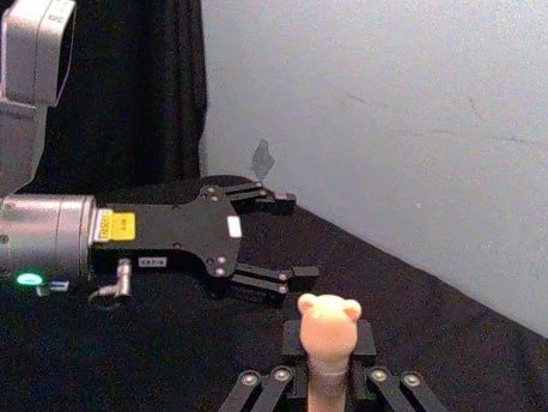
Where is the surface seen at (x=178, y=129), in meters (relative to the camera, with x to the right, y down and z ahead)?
(-0.185, -0.149, 0.932)

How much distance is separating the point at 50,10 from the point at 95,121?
0.718m

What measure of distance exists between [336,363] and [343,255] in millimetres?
448

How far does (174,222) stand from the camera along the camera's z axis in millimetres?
329

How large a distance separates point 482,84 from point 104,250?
376 mm

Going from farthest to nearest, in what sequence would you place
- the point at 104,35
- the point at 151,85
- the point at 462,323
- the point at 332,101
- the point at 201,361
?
the point at 151,85 > the point at 104,35 > the point at 332,101 > the point at 462,323 > the point at 201,361

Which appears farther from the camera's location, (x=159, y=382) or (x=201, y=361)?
(x=201, y=361)

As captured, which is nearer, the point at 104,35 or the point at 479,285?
the point at 479,285

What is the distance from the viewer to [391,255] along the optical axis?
0.582 m

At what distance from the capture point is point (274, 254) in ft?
1.934

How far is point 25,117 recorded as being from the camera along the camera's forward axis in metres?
0.237

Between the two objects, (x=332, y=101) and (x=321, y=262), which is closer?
(x=321, y=262)

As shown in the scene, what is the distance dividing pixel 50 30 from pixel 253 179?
64.5 centimetres

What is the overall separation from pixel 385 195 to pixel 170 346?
314 mm

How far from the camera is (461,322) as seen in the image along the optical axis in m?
0.455

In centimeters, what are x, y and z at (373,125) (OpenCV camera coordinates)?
(12.6, -10.1, 58.1)

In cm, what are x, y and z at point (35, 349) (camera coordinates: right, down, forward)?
(-20.0, 12.0, 41.3)

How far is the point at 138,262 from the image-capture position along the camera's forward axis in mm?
315

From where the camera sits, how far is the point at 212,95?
35.95 inches

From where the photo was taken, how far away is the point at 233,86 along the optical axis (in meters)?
0.843

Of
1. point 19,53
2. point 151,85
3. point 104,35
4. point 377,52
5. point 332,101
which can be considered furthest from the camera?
point 151,85

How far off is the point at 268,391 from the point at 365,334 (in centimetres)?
3.6

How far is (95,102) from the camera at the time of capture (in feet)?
2.894
